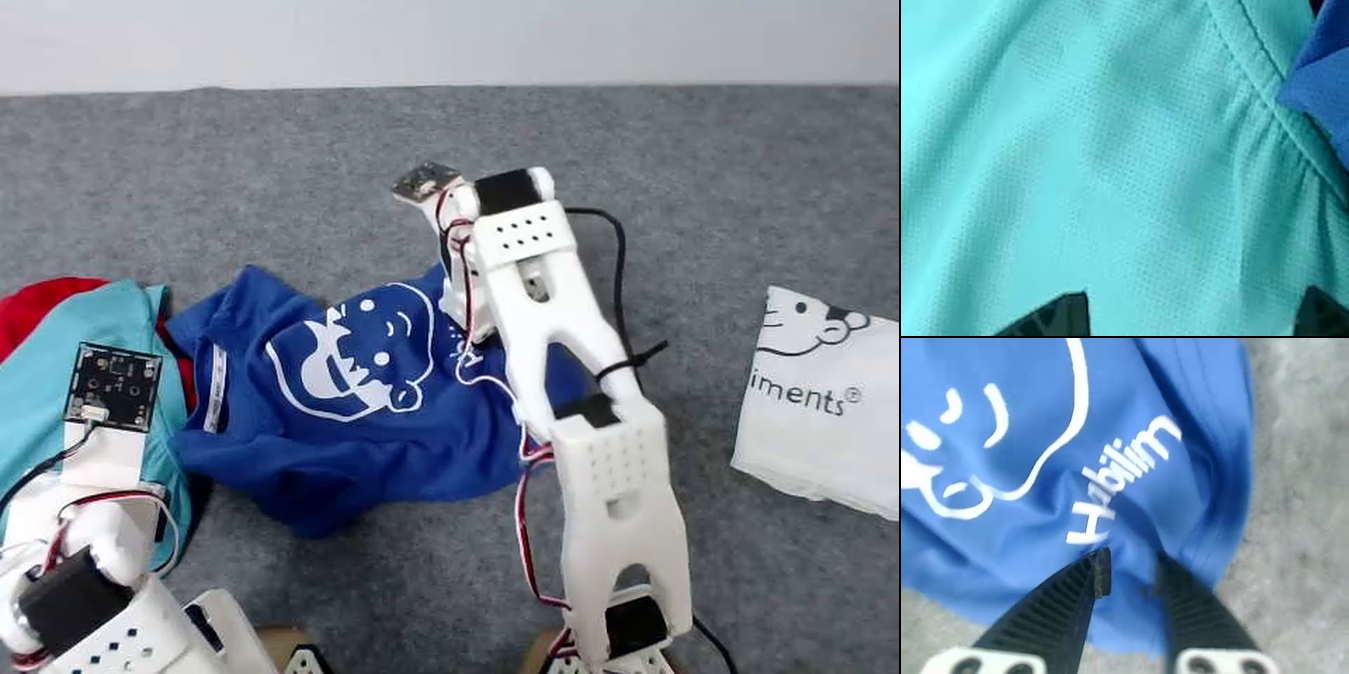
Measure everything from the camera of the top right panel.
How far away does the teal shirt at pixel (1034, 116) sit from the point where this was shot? roughly 19.2 cm
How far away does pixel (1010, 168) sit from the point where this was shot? roughly 19.4 cm
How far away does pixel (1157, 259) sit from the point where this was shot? roughly 18.3 cm
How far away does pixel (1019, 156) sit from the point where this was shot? roughly 19.3 cm
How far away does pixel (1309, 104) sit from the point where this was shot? roughly 17.2 cm
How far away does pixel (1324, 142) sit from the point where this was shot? roughly 18.6 cm
